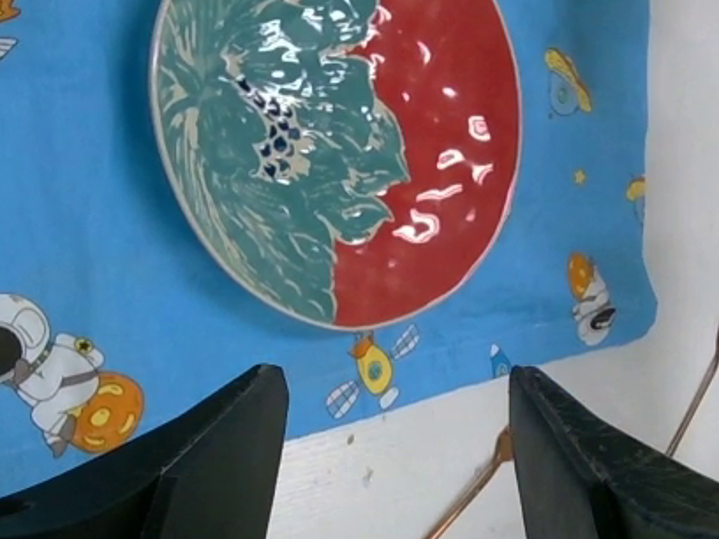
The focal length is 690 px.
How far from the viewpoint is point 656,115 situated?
52.3 centimetres

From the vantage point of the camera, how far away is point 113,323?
305mm

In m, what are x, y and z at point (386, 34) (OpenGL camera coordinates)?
(0.015, 0.122, -0.363)

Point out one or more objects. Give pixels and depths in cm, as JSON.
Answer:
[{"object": "mat", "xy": [13, 224], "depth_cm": 28.2}, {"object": "plate", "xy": [337, 90], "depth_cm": 35.0}]

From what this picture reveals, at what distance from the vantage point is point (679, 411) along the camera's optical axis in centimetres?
58.0

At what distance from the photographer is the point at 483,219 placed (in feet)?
1.298

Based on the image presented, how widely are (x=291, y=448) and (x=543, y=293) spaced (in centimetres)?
19.8

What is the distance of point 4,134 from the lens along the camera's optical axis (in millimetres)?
278

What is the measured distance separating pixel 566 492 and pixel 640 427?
51.7cm

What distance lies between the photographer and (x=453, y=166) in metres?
0.390

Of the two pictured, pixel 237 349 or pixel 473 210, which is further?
pixel 473 210

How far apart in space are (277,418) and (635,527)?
0.092m

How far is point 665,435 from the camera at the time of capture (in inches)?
22.48

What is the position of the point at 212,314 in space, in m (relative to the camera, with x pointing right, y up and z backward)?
(-0.068, -0.021, -0.330)

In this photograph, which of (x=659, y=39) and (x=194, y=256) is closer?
(x=194, y=256)

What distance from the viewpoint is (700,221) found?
0.573 meters

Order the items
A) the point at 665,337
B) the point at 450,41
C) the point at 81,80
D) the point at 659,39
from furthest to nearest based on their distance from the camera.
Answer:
1. the point at 665,337
2. the point at 659,39
3. the point at 450,41
4. the point at 81,80

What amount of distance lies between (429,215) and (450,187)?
22mm
